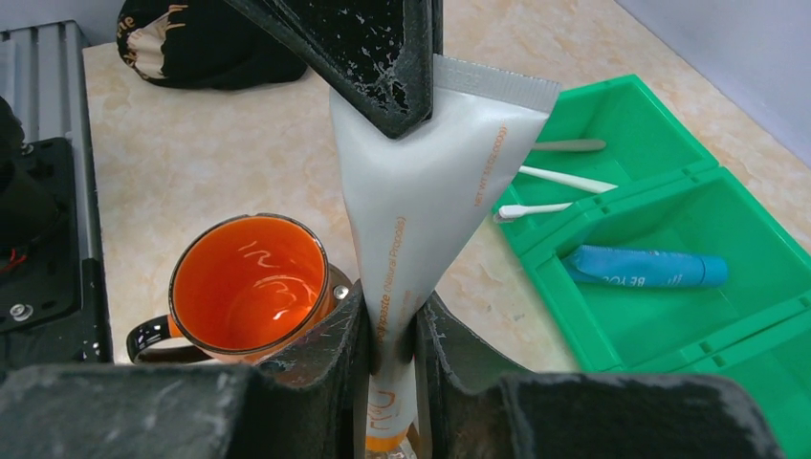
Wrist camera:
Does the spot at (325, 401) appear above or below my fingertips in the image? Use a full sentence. The spot at (325, 401) appears below the fingertips in the image.
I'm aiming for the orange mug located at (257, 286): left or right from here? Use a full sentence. The orange mug located at (257, 286) lies to the gripper's left.
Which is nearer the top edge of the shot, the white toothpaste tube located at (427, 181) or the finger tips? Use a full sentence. The white toothpaste tube located at (427, 181) is closer to the top edge than the finger tips.
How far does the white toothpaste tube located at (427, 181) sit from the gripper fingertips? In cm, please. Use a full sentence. The separation between the fingertips and the white toothpaste tube located at (427, 181) measures 6.3 cm.
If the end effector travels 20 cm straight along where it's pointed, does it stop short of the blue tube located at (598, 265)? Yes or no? no
